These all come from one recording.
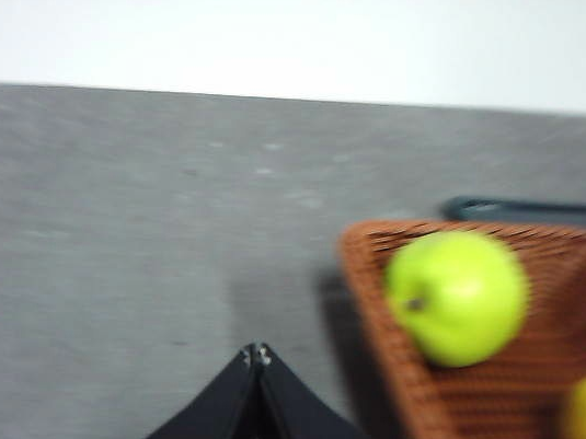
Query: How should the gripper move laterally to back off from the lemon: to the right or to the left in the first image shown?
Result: left
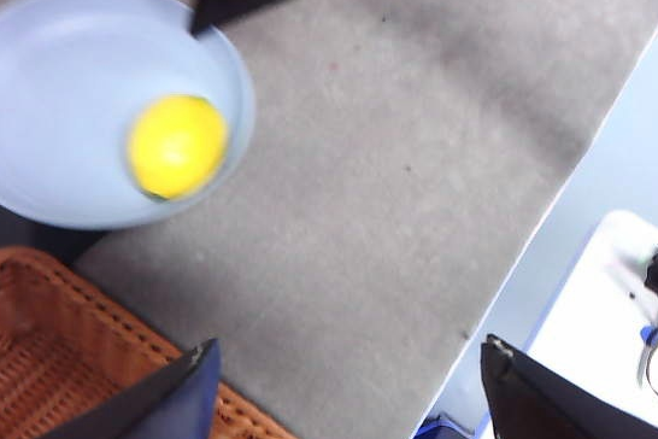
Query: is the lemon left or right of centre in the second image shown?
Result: left
